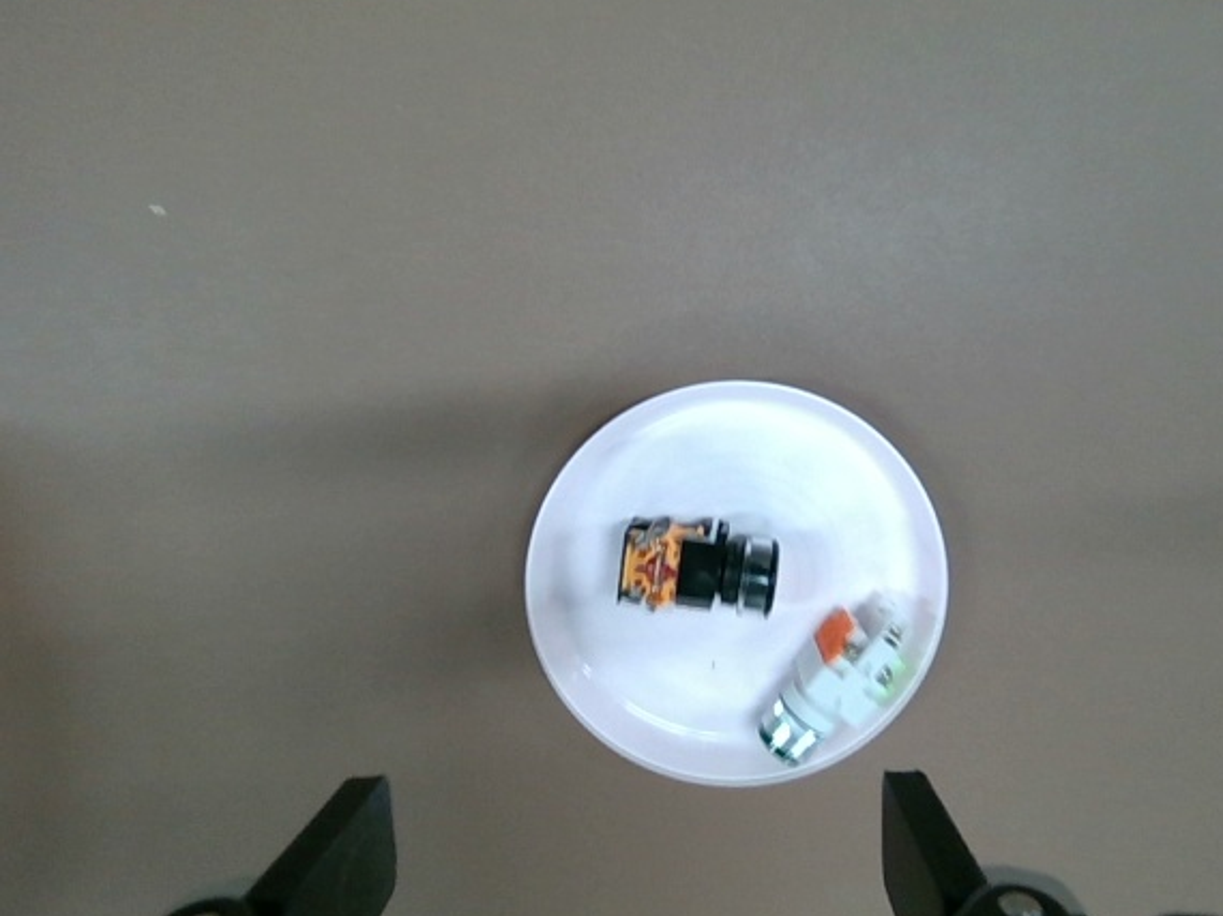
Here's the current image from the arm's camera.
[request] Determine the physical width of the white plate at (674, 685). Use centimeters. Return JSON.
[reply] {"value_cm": 18.6}
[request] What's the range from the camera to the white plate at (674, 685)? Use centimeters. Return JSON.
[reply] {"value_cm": 39.0}
